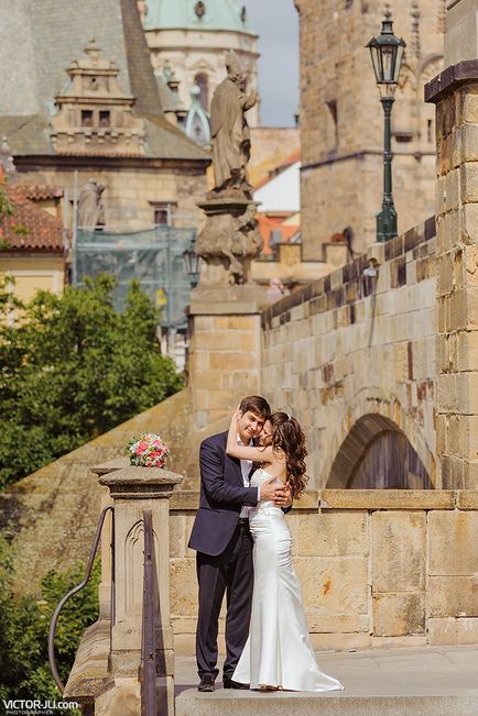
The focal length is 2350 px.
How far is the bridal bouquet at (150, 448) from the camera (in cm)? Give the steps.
Opposite edges: (127, 450), (169, 450)
Actual size ≈ 21.7 cm
Size in the image = 169 − 127 = 42 px
Depth = focal length × actual size ÷ size in the image = 2350 × 21.7 ÷ 42 = 1214.2 cm
